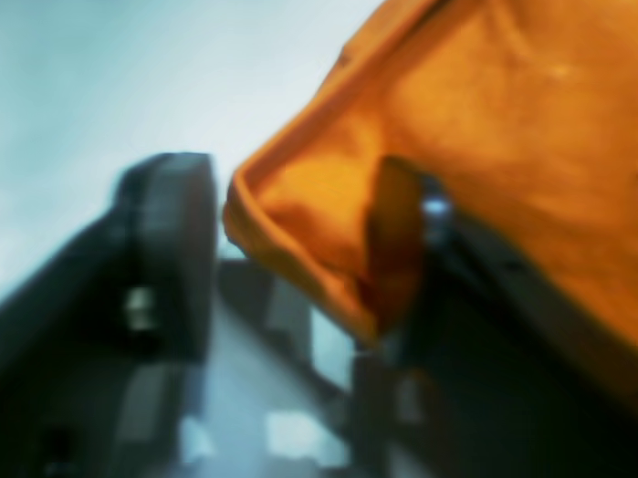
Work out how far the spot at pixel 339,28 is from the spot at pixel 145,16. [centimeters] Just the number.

5.9

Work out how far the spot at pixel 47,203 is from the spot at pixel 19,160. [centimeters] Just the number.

1.6

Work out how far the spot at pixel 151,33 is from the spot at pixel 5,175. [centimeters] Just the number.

6.2

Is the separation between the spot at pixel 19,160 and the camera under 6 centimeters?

no

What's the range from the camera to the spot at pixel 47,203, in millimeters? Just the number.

146

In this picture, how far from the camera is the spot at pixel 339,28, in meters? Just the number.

0.147

